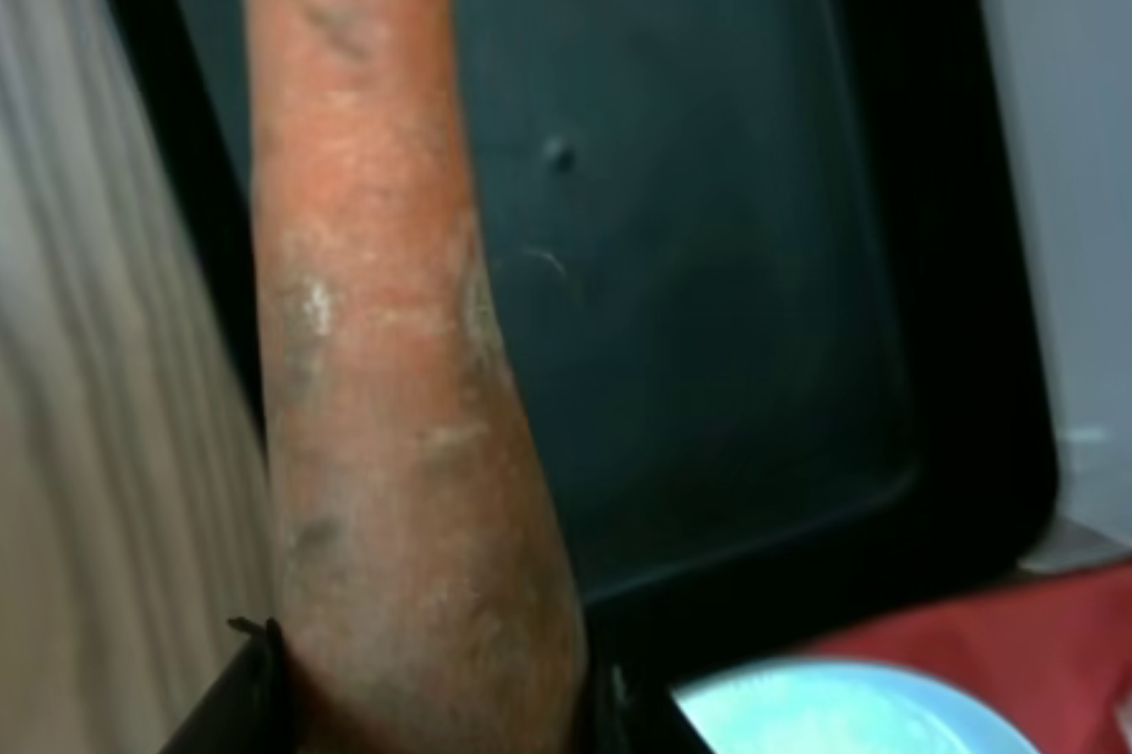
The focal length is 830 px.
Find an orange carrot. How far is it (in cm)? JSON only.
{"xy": [394, 310], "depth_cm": 9.2}
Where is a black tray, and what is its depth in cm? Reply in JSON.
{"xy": [701, 260], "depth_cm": 22.9}
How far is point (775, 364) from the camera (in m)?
0.24
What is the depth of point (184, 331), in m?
0.22
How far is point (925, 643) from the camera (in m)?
0.25
